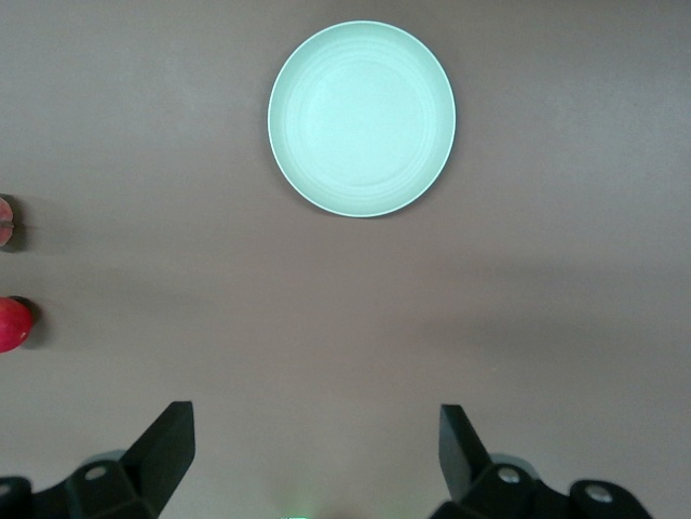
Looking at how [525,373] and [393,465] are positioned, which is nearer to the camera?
[525,373]

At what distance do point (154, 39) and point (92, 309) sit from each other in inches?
15.02

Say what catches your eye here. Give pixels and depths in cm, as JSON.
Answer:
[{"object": "red fruit", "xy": [12, 323], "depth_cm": 56.3}, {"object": "green plate", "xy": [361, 119], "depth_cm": 52.5}]

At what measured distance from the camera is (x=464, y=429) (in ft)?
0.419

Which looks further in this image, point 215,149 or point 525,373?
point 525,373

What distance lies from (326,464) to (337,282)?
29.4cm

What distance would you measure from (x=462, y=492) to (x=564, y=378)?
1.838 feet

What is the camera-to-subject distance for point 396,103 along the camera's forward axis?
51.9 centimetres

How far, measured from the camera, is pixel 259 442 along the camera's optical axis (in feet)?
2.106

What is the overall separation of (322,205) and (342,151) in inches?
2.92

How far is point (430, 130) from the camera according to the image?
20.49 inches

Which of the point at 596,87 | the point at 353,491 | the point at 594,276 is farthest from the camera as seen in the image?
the point at 353,491

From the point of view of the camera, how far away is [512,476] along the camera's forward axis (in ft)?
0.336

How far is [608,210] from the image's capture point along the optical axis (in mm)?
539

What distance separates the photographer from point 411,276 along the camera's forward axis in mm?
570

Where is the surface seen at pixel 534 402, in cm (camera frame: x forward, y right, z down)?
(60.4, 27.2, 20.6)

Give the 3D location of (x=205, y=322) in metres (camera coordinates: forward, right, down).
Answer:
(0.600, -0.205, 0.088)

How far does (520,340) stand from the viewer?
0.583 m
